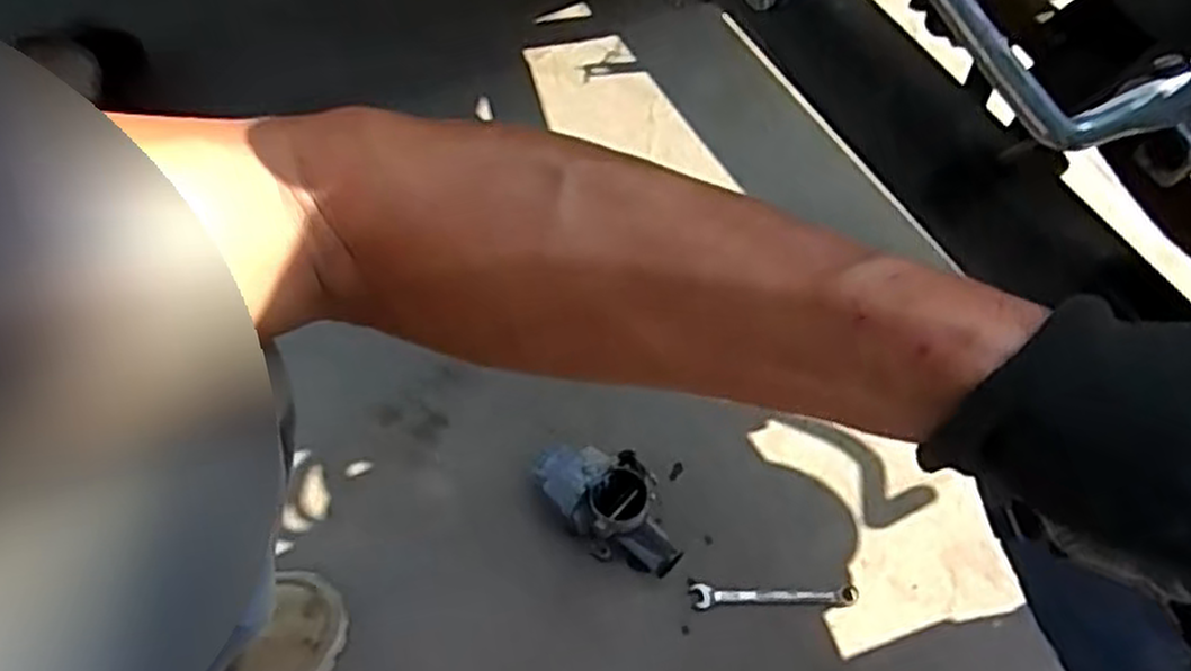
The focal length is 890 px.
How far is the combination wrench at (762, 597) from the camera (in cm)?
71.7
